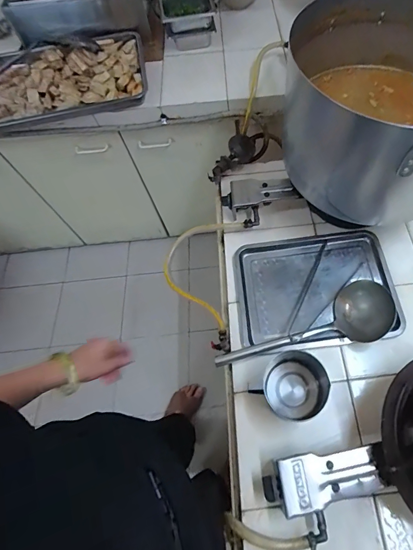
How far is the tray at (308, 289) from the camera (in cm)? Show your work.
Edges: (235, 294), (392, 283)
Real size: about 38.4 cm
Apparent size = sqrt((392 - 235)^2 + (294 - 283)^2) = 157 px
Focal length: about 350 px
Depth = focal length * real size / apparent size = 350 * 38.4 / 157 = 85.6 cm
